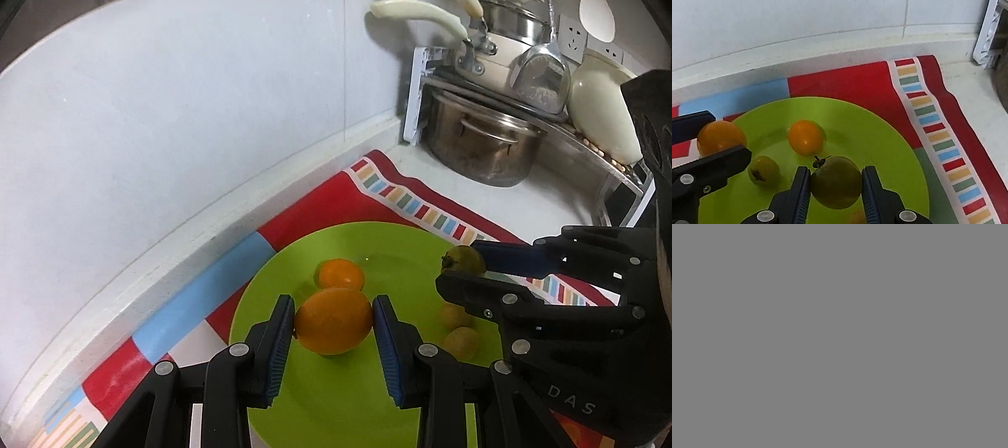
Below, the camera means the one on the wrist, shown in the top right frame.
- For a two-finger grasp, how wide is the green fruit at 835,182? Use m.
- I'd estimate 0.026 m.
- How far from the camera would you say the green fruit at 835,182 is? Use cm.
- Somewhere near 10.8 cm.
